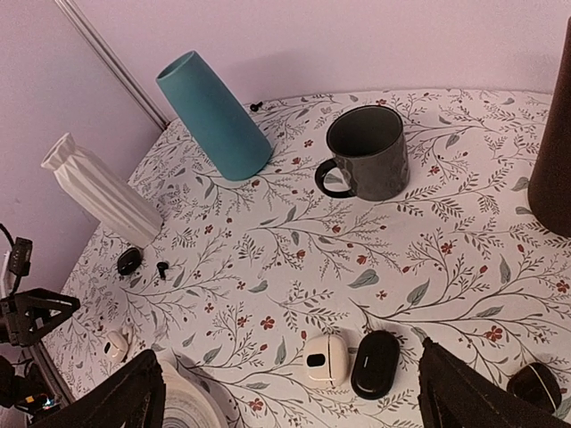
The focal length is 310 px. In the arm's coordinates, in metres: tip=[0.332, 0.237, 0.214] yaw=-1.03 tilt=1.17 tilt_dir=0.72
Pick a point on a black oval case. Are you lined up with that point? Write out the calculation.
Black oval case: at (373, 374)
Going straight down, the gripper lands at: (377, 396)
Offset right in the picture ≈ -0.001 m
Offset up in the picture ≈ 0.020 m
Picture right, in the arm's axes = (cos(yaw), sin(yaw)) = (cos(-1.03), sin(-1.03)) = (0.515, -0.857)
Picture up, in the arm's axes = (-sin(yaw), cos(yaw)) = (0.857, 0.515)
Move = offset right × picture right + offset up × picture up = -0.001 × (0.515, -0.857) + 0.020 × (0.857, 0.515) = (0.017, 0.011) m
Target = tip + move = (0.332, 0.237) + (0.017, 0.011) = (0.349, 0.248) m
Length of the move = √(0.017² + 0.011²) = 0.02025 m
Lined up (within 0.02 m)? 0.02025 ≥ 0.02, so no
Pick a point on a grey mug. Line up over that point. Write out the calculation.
Grey mug: at (366, 137)
Going straight down, the gripper lands at: (377, 396)
Offset right in the picture ≈ 0.046 m (as if seen from straight overhead; perspective puts the point's pixel left of the landing spot)
Offset up in the picture ≈ 0.285 m
Picture right, in the arm's axes = (cos(yaw), sin(yaw)) = (cos(-1.03), sin(-1.03)) = (0.515, -0.857)
Picture up, in the arm's axes = (-sin(yaw), cos(yaw)) = (0.857, 0.515)
Move = offset right × picture right + offset up × picture up = 0.046 × (0.515, -0.857) + 0.285 × (0.857, 0.515) = (0.268, 0.107) m
Target = tip + move = (0.332, 0.237) + (0.268, 0.107) = (0.600, 0.344) m
Length of the move = √(0.268² + 0.107²) = 0.289 m
Lined up already (within 0.02 m)? 0.289 ≥ 0.02, so no
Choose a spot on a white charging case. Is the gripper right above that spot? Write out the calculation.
White charging case: at (326, 356)
Going straight down, the gripper lands at: (377, 396)
Offset right in the picture ≈ -0.043 m
Offset up in the picture ≈ 0.045 m
Picture right, in the arm's axes = (cos(yaw), sin(yaw)) = (cos(-1.03), sin(-1.03)) = (0.515, -0.857)
Picture up, in the arm's axes = (-sin(yaw), cos(yaw)) = (0.857, 0.515)
Move = offset right × picture right + offset up × picture up = -0.043 × (0.515, -0.857) + 0.045 × (0.857, 0.515) = (0.016, 0.060) m
Target = tip + move = (0.332, 0.237) + (0.016, 0.060) = (0.348, 0.297) m
Length of the move = √(0.016² + 0.060²) = 0.062 m
Lined up (within 0.02 m)? 0.062 ≥ 0.02, so no
